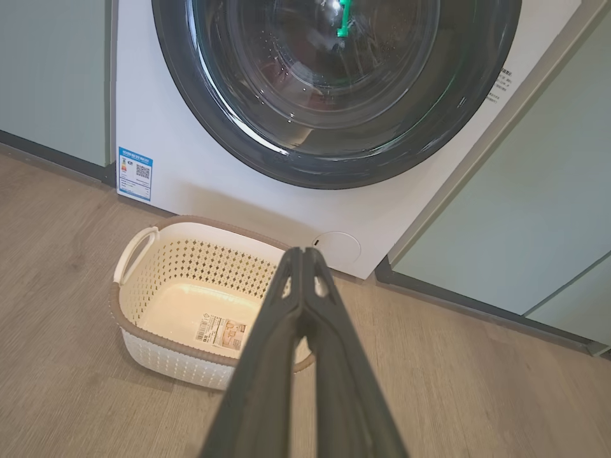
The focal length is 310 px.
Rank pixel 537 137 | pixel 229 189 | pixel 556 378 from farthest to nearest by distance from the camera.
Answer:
pixel 556 378
pixel 229 189
pixel 537 137

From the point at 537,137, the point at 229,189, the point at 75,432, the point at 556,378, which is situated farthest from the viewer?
the point at 556,378

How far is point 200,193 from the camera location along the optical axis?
0.657m

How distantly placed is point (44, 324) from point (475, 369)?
874mm

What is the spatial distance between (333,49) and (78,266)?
0.585m

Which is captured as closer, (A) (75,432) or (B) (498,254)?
(A) (75,432)

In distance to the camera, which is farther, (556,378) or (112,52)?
(556,378)

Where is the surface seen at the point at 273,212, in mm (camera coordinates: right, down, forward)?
(-68, -35, 669)

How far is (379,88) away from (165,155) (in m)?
0.414

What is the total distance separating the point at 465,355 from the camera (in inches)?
30.00

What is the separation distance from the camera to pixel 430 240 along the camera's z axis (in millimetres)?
680

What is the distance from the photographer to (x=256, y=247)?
0.578 m

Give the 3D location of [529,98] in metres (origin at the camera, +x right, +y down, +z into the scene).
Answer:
(0.351, -0.205, 0.468)

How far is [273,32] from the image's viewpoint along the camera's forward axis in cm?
46.8

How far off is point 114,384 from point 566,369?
112.4cm

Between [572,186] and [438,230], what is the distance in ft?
0.838

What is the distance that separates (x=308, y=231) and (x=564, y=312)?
73.2 cm

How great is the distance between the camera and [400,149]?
502 millimetres

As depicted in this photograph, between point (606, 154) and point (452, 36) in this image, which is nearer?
point (452, 36)

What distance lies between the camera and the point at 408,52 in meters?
0.449

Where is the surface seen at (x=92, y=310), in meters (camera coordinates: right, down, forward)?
(-0.355, 0.137, 0.522)

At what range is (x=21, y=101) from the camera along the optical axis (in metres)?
0.562

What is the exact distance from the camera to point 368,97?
19.75 inches
